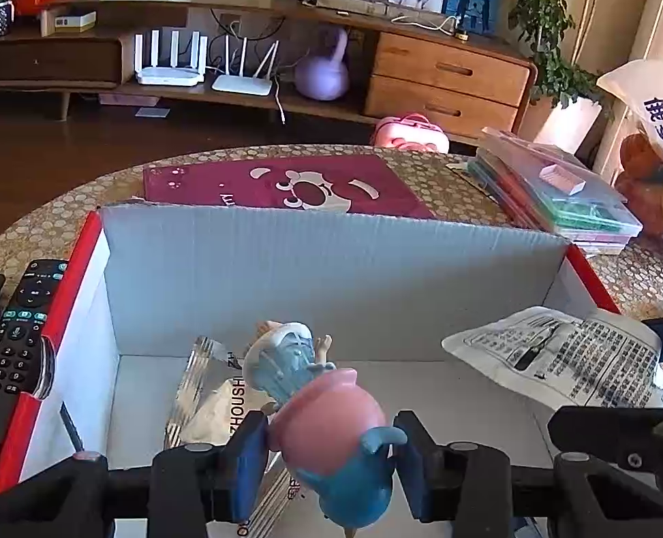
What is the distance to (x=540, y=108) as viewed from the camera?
1573 millimetres

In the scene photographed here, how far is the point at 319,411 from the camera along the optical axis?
13.7 centimetres

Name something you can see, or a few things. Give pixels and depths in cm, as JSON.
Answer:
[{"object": "open white box", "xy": [336, 270], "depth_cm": 28.7}]

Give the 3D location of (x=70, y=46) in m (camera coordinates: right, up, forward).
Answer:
(-0.903, 0.789, 1.494)

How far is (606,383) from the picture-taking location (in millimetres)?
161

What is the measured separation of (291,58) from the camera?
5.715ft

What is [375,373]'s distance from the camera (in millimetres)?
328

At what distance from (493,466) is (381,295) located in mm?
215

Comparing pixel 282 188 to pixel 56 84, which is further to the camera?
pixel 56 84

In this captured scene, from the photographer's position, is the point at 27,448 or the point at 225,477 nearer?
the point at 225,477

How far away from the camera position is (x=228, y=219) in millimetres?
261

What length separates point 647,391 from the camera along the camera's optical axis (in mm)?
156

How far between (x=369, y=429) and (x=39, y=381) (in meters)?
0.128

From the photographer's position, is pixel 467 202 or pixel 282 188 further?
pixel 467 202

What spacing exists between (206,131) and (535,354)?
67.94 inches

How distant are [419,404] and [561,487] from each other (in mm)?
237

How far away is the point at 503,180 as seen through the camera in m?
0.563

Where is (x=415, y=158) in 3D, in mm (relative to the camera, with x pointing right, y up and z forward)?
(105, 140, 627)
